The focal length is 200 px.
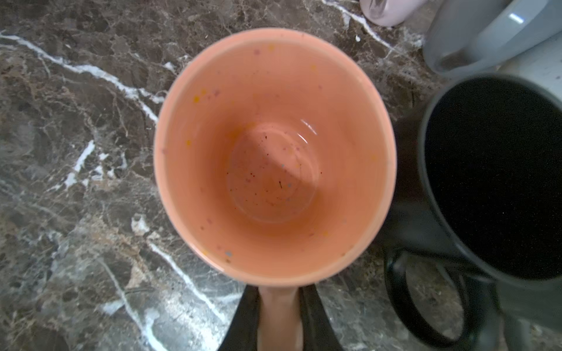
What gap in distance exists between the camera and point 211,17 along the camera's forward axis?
0.643 feet

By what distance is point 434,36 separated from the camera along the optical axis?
0.590ft

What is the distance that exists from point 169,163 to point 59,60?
0.217 m

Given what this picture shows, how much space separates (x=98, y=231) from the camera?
0.505 feet

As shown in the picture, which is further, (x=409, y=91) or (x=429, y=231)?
(x=409, y=91)

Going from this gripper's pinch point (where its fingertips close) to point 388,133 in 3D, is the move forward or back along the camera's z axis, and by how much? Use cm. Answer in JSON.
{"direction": "back", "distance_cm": 2.1}

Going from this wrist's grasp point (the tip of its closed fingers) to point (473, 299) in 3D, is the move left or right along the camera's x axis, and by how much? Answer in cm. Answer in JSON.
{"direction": "right", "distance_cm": 8.6}

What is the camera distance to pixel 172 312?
14.6 centimetres

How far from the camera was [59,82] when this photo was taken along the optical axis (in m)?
0.175

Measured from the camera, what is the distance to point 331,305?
6.02 inches

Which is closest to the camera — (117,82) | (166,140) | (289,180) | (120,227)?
(166,140)

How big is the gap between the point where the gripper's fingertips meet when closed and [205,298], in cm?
8.8

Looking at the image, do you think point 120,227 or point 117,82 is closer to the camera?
point 120,227

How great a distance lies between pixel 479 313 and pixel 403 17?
224 mm

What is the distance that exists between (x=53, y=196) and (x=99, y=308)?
92mm

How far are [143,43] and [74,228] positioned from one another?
0.535 feet

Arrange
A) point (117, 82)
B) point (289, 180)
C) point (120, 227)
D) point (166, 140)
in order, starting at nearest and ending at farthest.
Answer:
point (166, 140) → point (289, 180) → point (120, 227) → point (117, 82)

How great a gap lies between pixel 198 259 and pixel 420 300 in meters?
0.179

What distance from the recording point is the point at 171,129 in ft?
0.228

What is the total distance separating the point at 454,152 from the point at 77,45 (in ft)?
1.065

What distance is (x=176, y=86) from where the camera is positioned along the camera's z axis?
0.223 ft

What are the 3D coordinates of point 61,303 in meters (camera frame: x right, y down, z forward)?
(-0.161, 0.089, 0.144)

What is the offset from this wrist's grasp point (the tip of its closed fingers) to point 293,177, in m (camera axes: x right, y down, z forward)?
(0.010, -0.048, 0.040)

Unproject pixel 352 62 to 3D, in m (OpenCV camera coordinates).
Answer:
(0.027, -0.039, 0.074)

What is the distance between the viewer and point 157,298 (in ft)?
0.484

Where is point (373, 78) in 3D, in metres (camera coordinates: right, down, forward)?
(0.091, -0.087, 0.193)

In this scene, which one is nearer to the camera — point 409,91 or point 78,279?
point 78,279
